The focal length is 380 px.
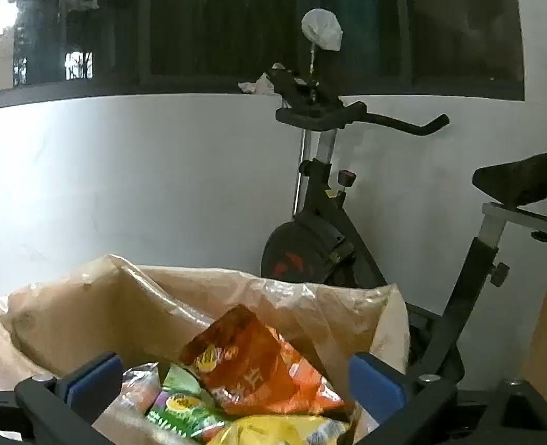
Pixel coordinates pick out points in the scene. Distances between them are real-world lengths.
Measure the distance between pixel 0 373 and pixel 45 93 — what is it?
117.5 cm

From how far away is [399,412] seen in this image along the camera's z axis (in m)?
0.073

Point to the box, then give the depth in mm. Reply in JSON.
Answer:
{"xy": [69, 329], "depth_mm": 317}

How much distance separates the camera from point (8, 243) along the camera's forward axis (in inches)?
40.55

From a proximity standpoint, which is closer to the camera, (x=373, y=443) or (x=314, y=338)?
(x=373, y=443)

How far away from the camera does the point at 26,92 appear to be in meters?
1.052

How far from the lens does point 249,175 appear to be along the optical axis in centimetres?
151.5

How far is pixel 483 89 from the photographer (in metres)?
1.007

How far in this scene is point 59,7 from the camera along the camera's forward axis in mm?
1110

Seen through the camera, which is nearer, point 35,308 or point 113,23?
point 35,308

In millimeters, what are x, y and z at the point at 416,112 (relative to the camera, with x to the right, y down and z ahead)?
(468, -362, 1181)

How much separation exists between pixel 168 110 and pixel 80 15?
51.3 centimetres

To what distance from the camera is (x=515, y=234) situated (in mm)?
930

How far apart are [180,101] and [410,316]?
3.372 feet

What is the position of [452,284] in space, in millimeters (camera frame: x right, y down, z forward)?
(569, 182, 1132)

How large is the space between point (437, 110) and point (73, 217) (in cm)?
120.7

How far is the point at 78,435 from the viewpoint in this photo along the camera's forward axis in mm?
58

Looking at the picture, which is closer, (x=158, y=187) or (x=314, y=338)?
(x=314, y=338)
